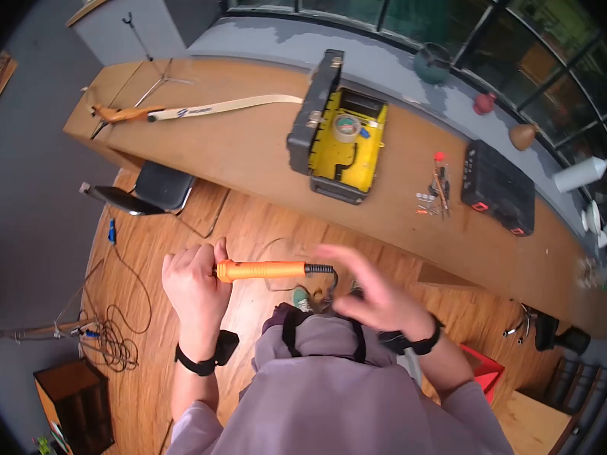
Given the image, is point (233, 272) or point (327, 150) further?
point (327, 150)

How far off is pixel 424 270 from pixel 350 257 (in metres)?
1.44

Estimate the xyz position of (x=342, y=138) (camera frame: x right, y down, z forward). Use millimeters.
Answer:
(132, -301, 738)

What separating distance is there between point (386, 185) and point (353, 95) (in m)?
0.34

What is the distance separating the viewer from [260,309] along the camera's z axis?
1381 millimetres

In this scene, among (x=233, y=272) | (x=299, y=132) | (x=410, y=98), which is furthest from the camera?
(x=410, y=98)

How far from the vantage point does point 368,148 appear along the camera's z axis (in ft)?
2.50

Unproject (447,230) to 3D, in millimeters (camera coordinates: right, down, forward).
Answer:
(520, 9, 728)

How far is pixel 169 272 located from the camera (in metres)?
0.25

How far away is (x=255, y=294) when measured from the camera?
1.44 meters

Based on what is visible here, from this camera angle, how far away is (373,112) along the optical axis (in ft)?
2.50

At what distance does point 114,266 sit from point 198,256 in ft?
6.05

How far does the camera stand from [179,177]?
109.0cm

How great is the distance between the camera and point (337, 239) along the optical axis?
1482mm

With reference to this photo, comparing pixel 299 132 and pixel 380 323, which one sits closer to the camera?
pixel 380 323

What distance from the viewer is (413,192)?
29.32 inches

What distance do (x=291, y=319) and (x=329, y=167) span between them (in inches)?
18.85

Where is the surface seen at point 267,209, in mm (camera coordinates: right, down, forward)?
(-241, -123, 1537)

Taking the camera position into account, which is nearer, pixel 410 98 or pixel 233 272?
pixel 233 272

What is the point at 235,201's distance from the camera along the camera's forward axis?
1.53 m

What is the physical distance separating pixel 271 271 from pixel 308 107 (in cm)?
39.7

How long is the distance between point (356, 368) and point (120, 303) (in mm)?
1938

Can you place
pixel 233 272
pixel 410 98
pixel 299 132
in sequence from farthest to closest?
pixel 410 98 > pixel 299 132 > pixel 233 272
